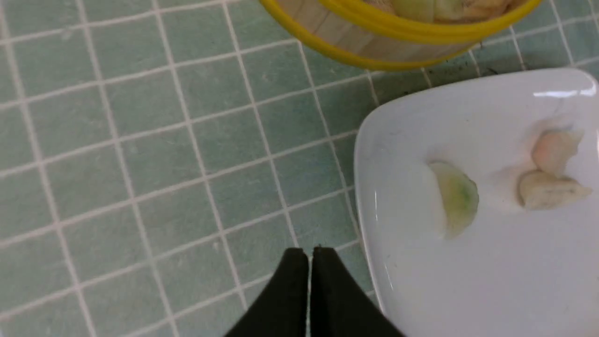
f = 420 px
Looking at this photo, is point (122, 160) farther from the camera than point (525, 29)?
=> no
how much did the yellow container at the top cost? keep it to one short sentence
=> i can't tell its price from a photo.
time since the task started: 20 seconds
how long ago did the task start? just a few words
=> 20 seconds ago
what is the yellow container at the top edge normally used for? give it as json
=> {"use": "holding things"}
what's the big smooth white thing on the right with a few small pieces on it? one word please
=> plate
